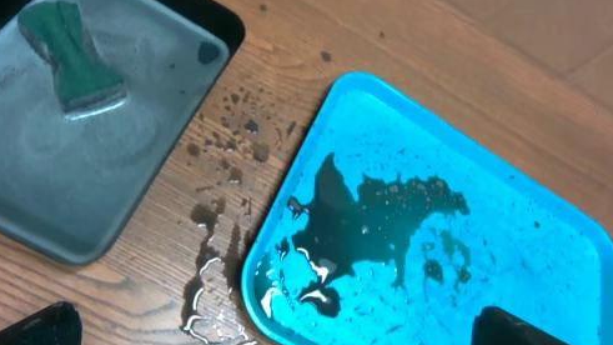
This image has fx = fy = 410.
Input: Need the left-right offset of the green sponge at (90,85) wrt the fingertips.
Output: left by 15.6 cm
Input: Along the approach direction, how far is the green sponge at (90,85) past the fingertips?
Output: ~26.9 cm
